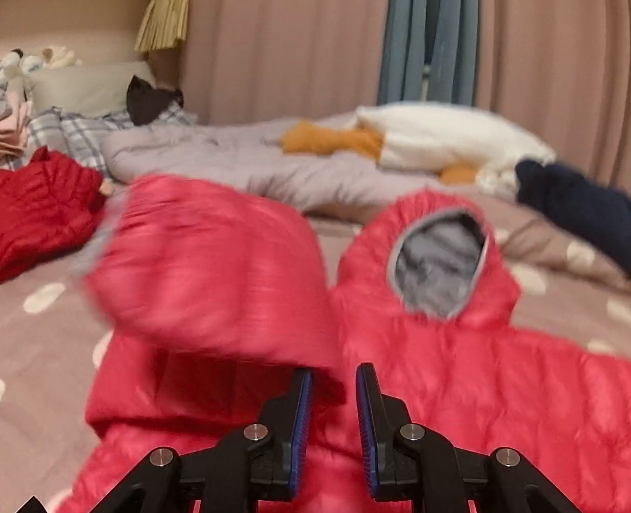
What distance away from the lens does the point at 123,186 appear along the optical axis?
672mm

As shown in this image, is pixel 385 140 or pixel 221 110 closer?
pixel 385 140

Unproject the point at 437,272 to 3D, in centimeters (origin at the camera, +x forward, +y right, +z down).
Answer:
(32.4, 13.2, 1.6)

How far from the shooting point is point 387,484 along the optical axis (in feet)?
0.19

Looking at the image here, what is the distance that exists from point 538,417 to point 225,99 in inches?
59.20

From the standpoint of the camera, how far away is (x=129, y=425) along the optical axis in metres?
0.13

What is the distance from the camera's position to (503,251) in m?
0.40

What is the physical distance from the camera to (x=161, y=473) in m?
0.06

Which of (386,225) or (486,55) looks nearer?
(386,225)

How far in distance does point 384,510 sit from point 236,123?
1458 mm

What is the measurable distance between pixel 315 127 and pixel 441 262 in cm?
51.5

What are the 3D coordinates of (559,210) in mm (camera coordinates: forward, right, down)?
(415, 410, -92)

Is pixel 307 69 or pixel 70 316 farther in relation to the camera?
pixel 307 69

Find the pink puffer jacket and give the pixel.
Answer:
(466,360)

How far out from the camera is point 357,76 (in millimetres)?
1089

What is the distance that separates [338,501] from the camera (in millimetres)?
114

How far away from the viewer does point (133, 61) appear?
3.538 ft

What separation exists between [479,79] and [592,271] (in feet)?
2.85
